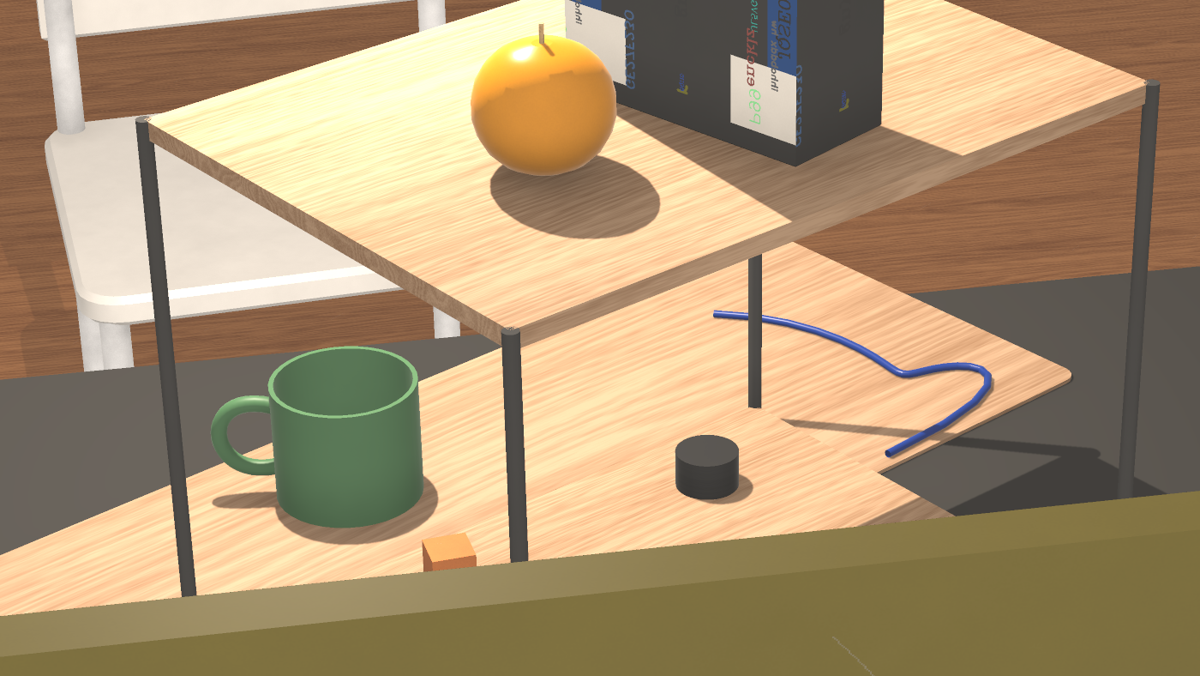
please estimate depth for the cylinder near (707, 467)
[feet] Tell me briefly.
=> Maybe 6.2 ft.
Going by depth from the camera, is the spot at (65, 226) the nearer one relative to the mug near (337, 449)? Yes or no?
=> no
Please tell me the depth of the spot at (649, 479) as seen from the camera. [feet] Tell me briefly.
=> It's roughly 6.3 ft from the lens.
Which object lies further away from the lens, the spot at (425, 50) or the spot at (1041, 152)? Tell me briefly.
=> Looks like the spot at (1041, 152).
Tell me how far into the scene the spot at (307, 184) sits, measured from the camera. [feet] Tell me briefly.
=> Approximately 5.1 ft.
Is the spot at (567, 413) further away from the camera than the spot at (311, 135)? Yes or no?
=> yes
